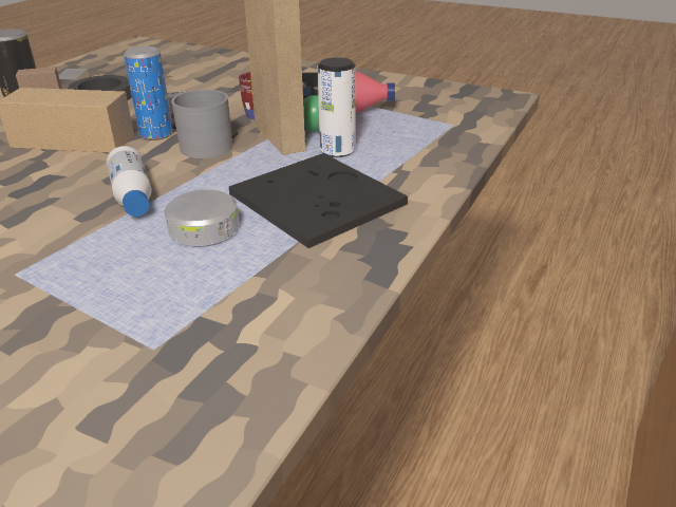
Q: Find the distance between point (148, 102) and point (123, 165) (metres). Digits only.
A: 0.184
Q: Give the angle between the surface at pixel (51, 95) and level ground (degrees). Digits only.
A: 0
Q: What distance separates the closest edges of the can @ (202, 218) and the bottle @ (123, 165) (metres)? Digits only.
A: 0.031
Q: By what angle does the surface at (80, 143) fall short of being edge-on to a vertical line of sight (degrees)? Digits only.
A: 0
